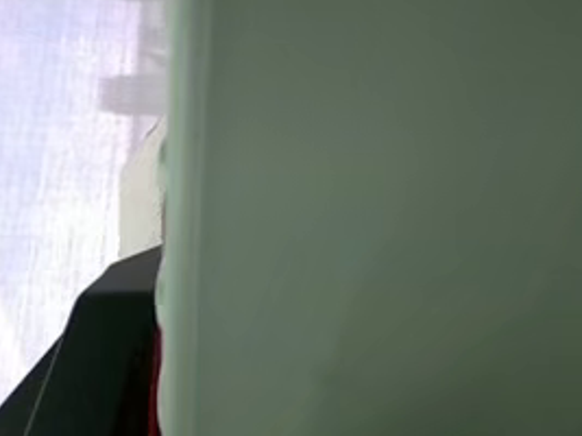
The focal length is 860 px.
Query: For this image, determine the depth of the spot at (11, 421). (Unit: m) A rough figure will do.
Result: That's 0.07 meters.
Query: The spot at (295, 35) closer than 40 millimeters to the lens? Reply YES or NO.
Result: NO.
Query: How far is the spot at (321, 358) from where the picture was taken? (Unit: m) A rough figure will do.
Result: Depth: 0.06 meters.
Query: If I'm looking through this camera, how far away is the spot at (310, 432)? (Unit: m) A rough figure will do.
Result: Around 0.06 meters.
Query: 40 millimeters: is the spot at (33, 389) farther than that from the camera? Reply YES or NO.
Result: YES.
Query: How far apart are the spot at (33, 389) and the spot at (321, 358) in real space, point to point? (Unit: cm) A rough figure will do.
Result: It comes to 3 centimeters.
